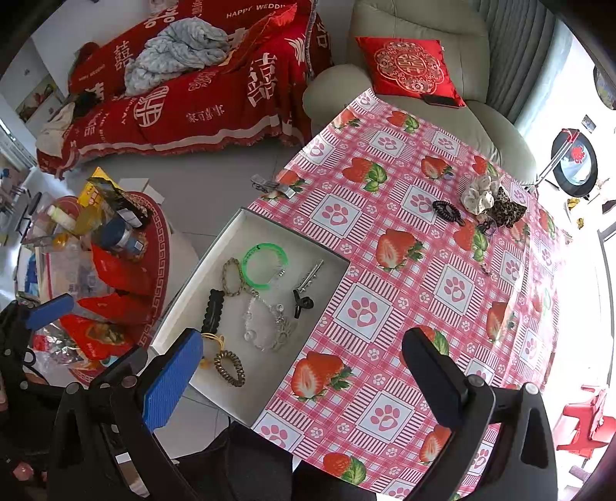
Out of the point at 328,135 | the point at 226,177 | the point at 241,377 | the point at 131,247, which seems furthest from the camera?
the point at 226,177

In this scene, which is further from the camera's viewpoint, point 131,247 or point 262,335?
point 131,247

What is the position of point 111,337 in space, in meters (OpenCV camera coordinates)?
(-0.517, 0.202, 0.466)

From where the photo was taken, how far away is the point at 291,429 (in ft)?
0.97

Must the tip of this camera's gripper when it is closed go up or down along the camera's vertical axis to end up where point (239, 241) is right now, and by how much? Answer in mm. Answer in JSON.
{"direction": "up", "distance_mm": 74}

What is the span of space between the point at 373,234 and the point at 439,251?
12.9 centimetres

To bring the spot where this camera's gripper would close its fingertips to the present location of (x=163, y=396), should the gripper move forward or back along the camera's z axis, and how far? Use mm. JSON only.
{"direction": "back", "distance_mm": 59}

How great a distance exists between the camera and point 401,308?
0.35 m

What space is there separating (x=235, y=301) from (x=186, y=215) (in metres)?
0.92

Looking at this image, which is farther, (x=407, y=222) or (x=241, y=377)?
(x=407, y=222)

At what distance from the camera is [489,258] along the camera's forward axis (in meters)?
0.36

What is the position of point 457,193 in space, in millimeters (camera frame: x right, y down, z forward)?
(336, -151, 417)

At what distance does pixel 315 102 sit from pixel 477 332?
0.79 meters

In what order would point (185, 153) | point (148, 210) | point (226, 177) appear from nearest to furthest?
point (148, 210) → point (226, 177) → point (185, 153)

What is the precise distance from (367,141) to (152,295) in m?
0.71

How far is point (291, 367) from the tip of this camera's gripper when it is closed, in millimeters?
199

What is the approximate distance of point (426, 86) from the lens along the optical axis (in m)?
0.67

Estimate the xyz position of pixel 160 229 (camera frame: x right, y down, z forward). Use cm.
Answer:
(-46.3, -11.2, 67.3)

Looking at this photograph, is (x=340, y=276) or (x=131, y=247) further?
(x=131, y=247)

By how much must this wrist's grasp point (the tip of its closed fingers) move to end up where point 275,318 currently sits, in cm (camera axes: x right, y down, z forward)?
(-4.1, 4.7, 22.1)

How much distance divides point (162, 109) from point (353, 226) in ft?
3.97

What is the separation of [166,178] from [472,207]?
1467 millimetres

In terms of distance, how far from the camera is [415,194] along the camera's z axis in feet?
1.38

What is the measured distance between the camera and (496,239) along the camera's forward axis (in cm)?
37.6

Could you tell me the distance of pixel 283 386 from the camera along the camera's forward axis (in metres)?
0.32

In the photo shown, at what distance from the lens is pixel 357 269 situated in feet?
1.24

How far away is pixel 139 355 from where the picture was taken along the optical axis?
12.1 centimetres
